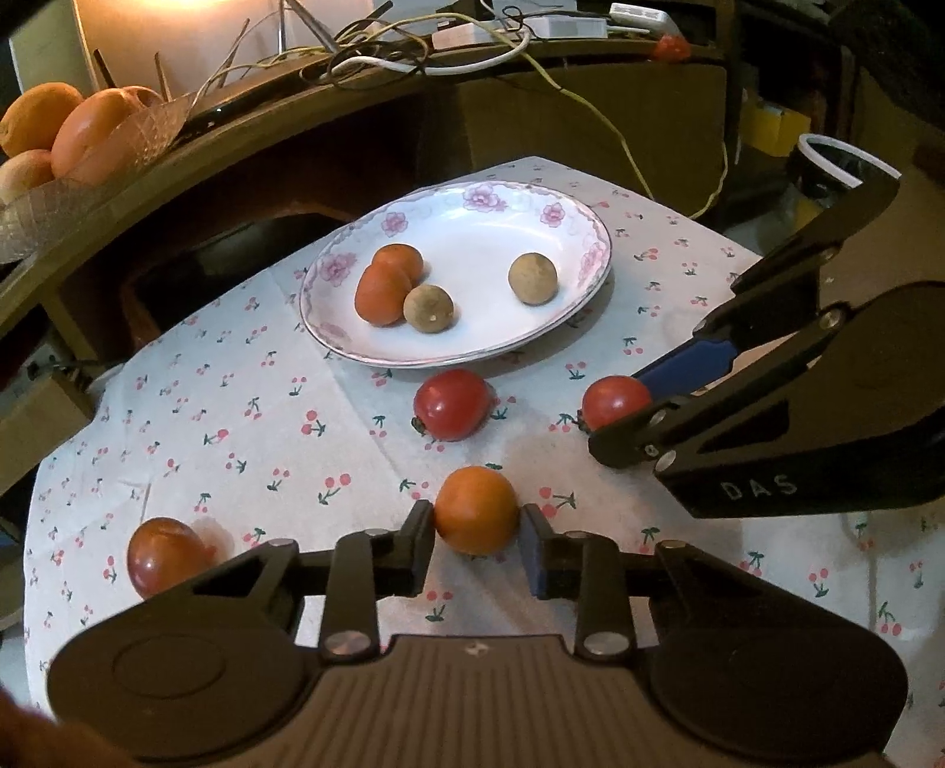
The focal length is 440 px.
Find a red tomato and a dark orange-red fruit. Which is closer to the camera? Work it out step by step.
Red tomato: pixel (614, 402), depth: about 16.5 cm
Dark orange-red fruit: pixel (162, 556), depth: about 14.4 cm
Comparison: 14.4 < 16.5
Closer: dark orange-red fruit
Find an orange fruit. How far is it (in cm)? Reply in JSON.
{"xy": [477, 507], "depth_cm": 14.0}
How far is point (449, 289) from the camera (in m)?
0.259
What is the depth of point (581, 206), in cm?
24.7
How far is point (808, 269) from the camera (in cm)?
10.2
